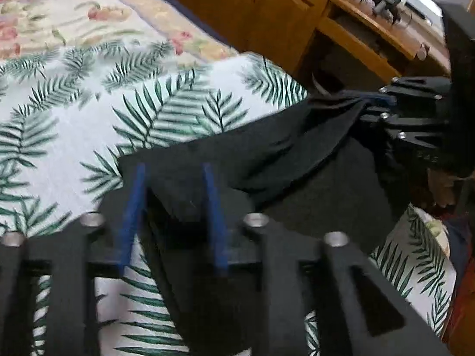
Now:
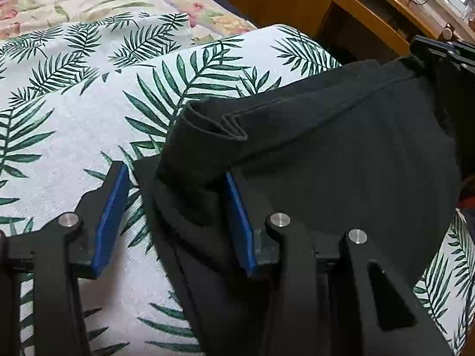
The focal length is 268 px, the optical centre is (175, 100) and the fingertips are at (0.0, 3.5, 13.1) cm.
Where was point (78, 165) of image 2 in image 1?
[76, 160]
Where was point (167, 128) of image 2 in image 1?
[145, 136]
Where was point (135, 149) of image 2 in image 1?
[119, 150]
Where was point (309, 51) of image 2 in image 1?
[272, 77]
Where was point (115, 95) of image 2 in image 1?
[106, 110]
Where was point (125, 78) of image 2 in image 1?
[114, 98]
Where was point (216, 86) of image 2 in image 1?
[185, 105]
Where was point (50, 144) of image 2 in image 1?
[55, 143]
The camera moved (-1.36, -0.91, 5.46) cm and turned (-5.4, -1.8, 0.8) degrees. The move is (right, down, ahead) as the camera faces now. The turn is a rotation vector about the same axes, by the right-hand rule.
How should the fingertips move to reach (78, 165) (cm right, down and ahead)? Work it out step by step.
Same point in image 1: (76, 160)
Lens distortion: small
Without the rotation = (76, 160) rotated by (5.4, 1.8, -0.8) degrees = (88, 135)
Disparity in y = 135 − 165 = -30 px
Pixels from centre = 135 − 100 = 35 px
Depth = (focal length × move down − pixels from centre × move ahead) / disparity = (268 × (-0.91) − 35 × 5.46) / (-30) = (-243.88 − 191.1) / (-30) = -434.98 / (-30) = 14.5 cm
Right of the camera ≈ -5.7 cm
Down from the camera ≈ 3.8 cm
Offset = (right, down, depth) − fingertips = (-5.7, 3.8, 14.5) − (0.0, 3.5, 13.1) = (-5.7, 0.3, 1.4) cm
Between the fingers? no
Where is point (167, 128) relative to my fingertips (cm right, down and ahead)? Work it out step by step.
Same point in image 1: (145, 136)
Lens distortion: small
Without the rotation = (145, 136) rotated by (5.4, 1.8, -0.8) degrees = (154, 111)
Disparity in y = 111 − 128 = -17 px
Pixels from centre = 111 − 100 = 11 px
Depth = (focal length × move down − pixels from centre × move ahead) / disparity = (268 × (-0.91) − 11 × 5.46) / (-17) = (-243.88 − 60.06) / (-17) = -303.94 / (-17) = 17.9 cm
Right of the camera = (x − centre x) × depth / focal length = (167 − 175) × 17.9 / 268 = -0.5 cm
Down from the camera = (y − centre y) × depth / focal length = (128 − 100) × 17.9 / 268 = 1.9 cm
Offset = (right, down, depth) − fingertips = (-0.5, 1.9, 17.9) − (0.0, 3.5, 13.1) = (-0.5, -1.6, 4.8) cm
Between the fingers? no
